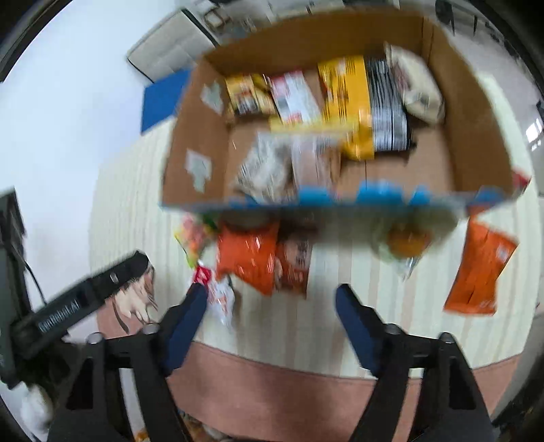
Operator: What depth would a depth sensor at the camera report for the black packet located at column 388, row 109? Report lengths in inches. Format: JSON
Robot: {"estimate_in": 8}
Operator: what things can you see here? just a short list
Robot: cardboard box, assorted packets, table, black gripper
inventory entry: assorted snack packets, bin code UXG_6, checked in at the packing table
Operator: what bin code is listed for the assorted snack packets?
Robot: the bin code listed is UXG_6.
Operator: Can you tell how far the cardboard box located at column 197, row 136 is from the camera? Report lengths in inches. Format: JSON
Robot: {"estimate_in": 10}
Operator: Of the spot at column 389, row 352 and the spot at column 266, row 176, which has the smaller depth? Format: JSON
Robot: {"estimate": "spot at column 389, row 352"}
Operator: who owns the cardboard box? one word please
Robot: unknown
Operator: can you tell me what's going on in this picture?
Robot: a black gripper is held over a table with an open cardboard box of packets and several more packets lying loose in front of it.
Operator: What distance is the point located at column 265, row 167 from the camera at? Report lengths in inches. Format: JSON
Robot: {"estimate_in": 10}
